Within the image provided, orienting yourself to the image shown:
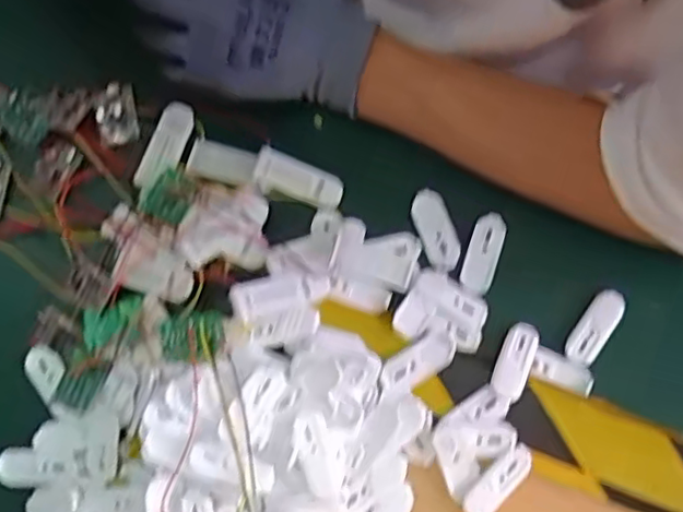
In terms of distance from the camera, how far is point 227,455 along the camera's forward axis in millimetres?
403

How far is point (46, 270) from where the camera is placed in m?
0.466

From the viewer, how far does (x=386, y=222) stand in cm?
44.6

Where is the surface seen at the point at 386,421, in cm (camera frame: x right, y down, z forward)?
(2.7, 9.7, 40.8)

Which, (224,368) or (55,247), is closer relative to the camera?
(224,368)

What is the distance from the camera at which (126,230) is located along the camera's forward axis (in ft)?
1.482

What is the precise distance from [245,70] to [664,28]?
0.227 m

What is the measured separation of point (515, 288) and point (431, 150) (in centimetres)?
10.6

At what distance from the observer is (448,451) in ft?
1.323

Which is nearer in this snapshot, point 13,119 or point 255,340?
point 255,340

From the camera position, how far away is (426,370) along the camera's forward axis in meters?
0.416

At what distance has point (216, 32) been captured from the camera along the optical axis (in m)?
0.395

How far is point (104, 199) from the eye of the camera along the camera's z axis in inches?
18.40

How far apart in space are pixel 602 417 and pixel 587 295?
0.247 ft

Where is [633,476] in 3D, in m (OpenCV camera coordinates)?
(0.172, 0.130, 0.397)

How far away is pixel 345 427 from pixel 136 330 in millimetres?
143

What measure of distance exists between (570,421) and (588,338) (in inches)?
2.06

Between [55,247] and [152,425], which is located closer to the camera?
[152,425]

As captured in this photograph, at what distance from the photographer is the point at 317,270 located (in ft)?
1.408

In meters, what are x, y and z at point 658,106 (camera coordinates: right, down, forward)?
(0.166, -0.078, 0.352)

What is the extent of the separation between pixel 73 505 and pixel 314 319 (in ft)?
0.571
